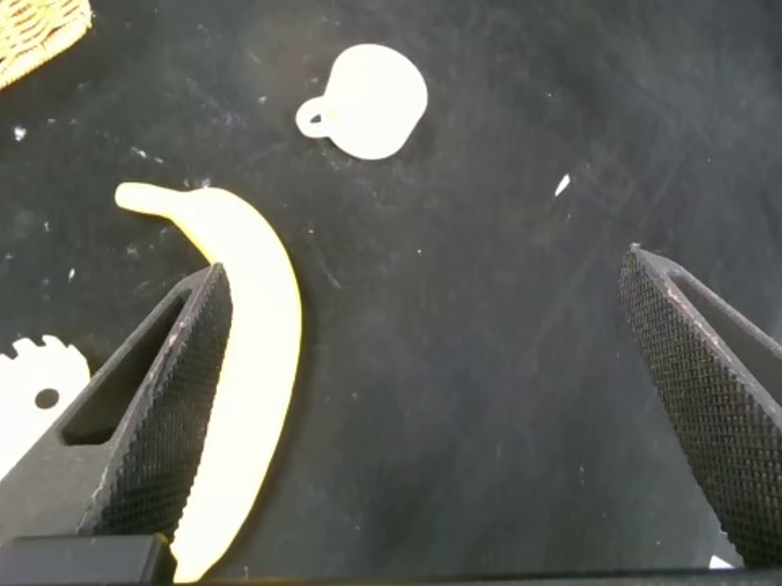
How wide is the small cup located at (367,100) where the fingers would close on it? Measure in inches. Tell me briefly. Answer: The small cup located at (367,100) is roughly 2 in across.
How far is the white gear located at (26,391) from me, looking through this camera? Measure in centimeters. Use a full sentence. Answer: The range from the camera to the white gear located at (26,391) is 22 cm.
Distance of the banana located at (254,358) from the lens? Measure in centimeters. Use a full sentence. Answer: The estimated depth of the banana located at (254,358) from the camera is 23 cm.
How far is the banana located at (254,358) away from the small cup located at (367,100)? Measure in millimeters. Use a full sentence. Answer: The Euclidean distance from the banana located at (254,358) to the small cup located at (367,100) measures 152 mm.
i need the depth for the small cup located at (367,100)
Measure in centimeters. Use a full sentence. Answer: In this image, the depth of the small cup located at (367,100) is roughly 29 cm.
